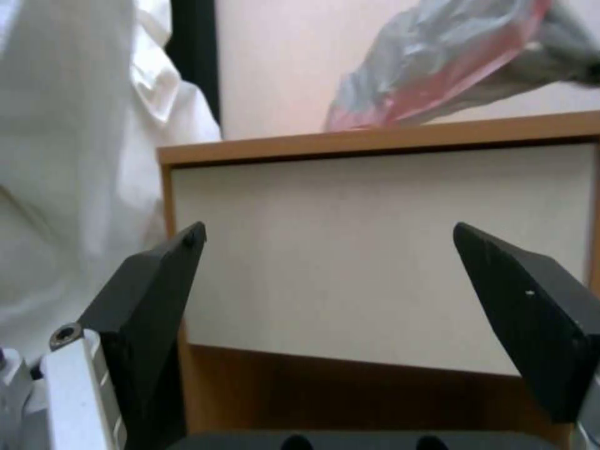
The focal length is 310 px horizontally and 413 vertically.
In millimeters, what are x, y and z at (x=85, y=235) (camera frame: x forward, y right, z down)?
(192, -137, 6)

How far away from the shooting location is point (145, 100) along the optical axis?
0.39 meters

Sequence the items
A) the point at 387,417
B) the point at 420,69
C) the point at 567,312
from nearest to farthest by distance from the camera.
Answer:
the point at 567,312, the point at 420,69, the point at 387,417

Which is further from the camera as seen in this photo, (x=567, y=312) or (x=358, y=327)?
(x=358, y=327)

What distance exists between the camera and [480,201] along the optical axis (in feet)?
0.78

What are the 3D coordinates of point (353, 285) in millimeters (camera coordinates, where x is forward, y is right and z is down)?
(275, 47, 41)

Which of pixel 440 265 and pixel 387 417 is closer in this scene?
pixel 440 265

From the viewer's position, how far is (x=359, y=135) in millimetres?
240

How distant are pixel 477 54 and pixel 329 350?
0.757 feet

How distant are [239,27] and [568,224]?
568mm

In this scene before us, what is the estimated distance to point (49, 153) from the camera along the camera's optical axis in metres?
0.16

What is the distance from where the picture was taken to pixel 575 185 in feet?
0.73

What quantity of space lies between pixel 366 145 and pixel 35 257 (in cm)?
23.2

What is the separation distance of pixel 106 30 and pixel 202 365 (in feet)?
0.95

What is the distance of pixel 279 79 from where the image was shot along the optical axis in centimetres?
59.3

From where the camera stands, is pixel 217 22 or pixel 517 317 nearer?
pixel 517 317

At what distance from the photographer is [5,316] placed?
7.18 inches

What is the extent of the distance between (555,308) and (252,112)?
1.949 ft

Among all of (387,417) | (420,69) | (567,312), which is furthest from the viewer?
(387,417)

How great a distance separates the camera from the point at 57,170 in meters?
0.17

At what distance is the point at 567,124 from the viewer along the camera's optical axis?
0.671ft

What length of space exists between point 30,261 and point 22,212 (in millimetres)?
25

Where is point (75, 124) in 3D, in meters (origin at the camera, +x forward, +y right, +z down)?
(0.164, -0.122, -0.041)
